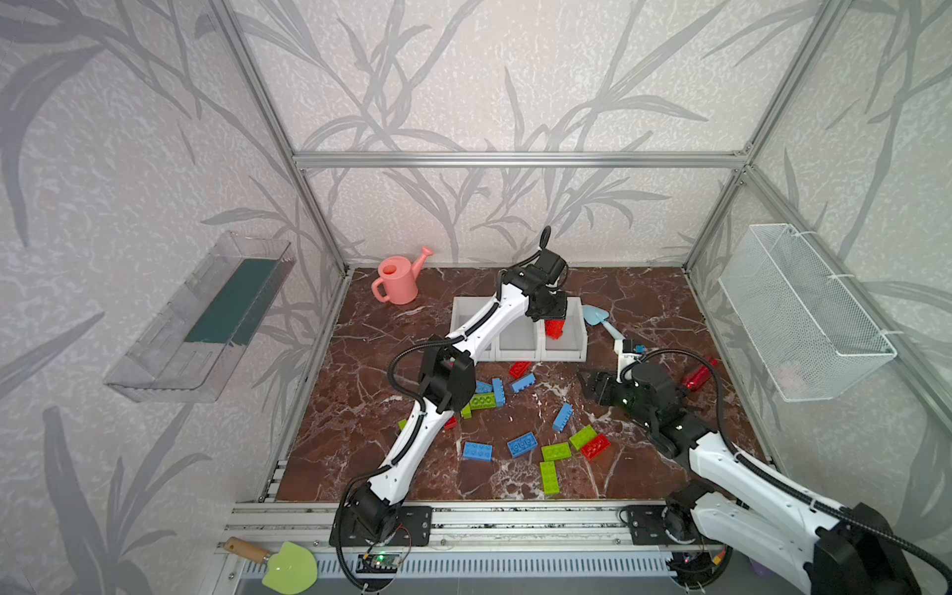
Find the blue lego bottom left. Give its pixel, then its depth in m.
(472, 450), 0.835 m
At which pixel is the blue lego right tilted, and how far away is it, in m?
(565, 411), 0.881 m
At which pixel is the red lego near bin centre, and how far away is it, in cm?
(518, 370), 96.0 cm
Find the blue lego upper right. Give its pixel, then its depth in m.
(530, 380), 0.936 m
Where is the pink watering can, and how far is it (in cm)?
(399, 277), 105.6 cm
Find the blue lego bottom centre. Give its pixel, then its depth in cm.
(518, 446), 83.7 cm
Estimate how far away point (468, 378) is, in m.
0.61
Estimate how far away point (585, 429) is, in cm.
87.8
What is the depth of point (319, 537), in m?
0.74
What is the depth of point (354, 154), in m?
0.96
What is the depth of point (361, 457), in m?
0.84
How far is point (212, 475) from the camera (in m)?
0.73
